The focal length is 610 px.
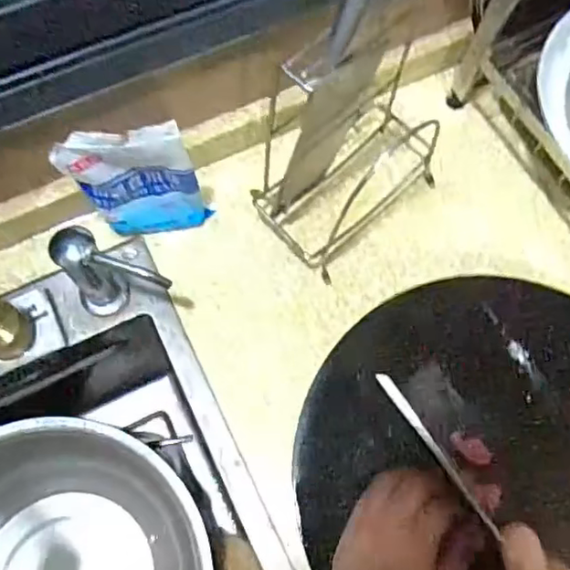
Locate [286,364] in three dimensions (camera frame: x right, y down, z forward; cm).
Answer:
(0.1, 7.5, 57.9)

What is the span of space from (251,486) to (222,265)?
0.684ft

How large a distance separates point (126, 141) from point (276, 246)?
7.43 inches

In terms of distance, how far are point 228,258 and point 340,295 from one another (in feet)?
0.38

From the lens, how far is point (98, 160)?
50.5 centimetres

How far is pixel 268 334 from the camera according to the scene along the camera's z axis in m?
0.59

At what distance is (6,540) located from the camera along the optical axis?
697mm

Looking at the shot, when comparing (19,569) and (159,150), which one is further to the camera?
(19,569)

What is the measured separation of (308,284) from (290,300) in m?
0.02

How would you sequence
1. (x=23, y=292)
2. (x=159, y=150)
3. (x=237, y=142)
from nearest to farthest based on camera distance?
(x=159, y=150) < (x=23, y=292) < (x=237, y=142)

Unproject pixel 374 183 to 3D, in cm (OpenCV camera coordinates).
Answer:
(9.1, -10.4, 62.0)

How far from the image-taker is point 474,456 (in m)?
0.50

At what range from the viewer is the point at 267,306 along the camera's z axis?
0.59 meters

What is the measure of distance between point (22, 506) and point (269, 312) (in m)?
0.39

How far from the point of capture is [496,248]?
2.021ft

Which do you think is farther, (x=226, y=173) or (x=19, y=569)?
(x=19, y=569)

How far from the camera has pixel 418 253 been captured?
612 mm

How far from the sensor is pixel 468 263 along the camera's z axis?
610mm

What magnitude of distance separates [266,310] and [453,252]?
19.8 centimetres

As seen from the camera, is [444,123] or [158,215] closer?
[158,215]

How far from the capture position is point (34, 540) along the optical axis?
2.320 feet

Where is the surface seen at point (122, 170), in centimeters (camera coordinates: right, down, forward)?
(-13.8, -9.7, 51.8)

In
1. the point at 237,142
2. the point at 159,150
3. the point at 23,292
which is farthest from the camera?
the point at 237,142
